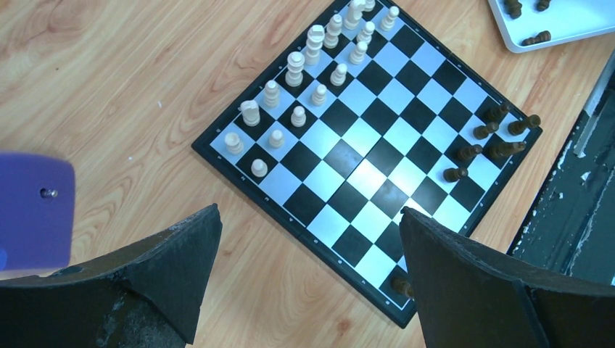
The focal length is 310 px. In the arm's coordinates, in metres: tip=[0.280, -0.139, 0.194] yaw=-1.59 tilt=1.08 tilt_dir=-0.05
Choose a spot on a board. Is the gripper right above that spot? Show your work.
Board: at (357, 164)
Spot straight below the gripper: (298, 225)
Gap right in the image ~ 0.062 m
Gap up in the image ~ 0.063 m
Image right, in the arm's axes = (cos(yaw), sin(yaw)) = (cos(-1.59), sin(-1.59)) = (-0.019, -1.000)
Image up, in the arm's axes = (-sin(yaw), cos(yaw)) = (1.000, -0.019)
Move = gap right * image right + gap up * image up = 0.062 * (-0.019, -1.000) + 0.063 * (1.000, -0.019) = (0.062, -0.063) m
Target = tip + move = (0.280, -0.139) + (0.062, -0.063) = (0.342, -0.202) m
Distance to move = sqrt(0.062**2 + (-0.063)**2) = 0.088 m
Lined up (within 0.02 m)? 0.088 >= 0.02, so no
